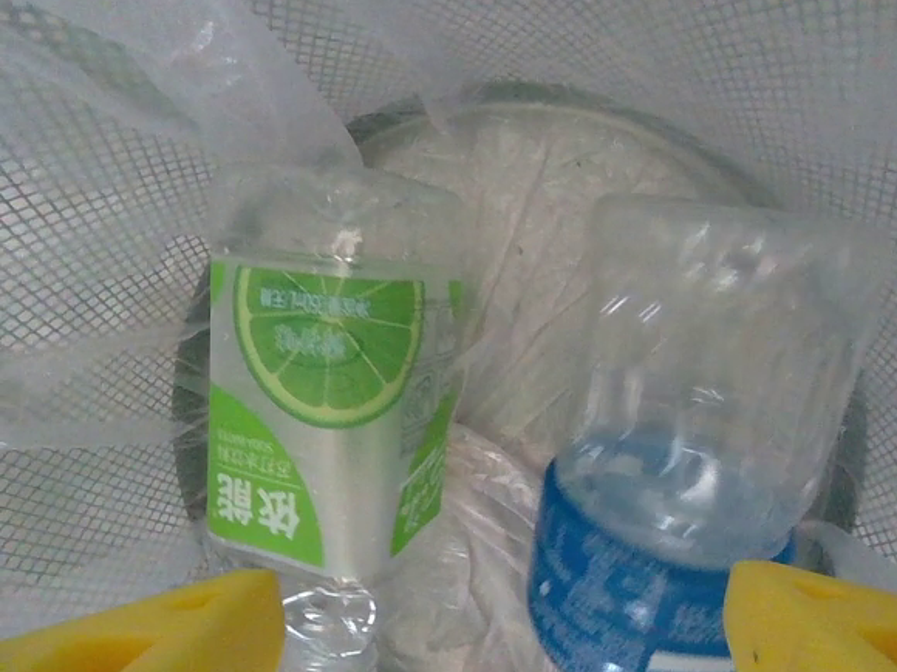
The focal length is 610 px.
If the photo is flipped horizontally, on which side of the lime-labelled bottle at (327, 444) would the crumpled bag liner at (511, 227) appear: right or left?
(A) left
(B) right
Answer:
(A)
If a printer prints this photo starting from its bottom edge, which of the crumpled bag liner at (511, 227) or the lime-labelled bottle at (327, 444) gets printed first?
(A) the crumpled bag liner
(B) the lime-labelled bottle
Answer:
(B)
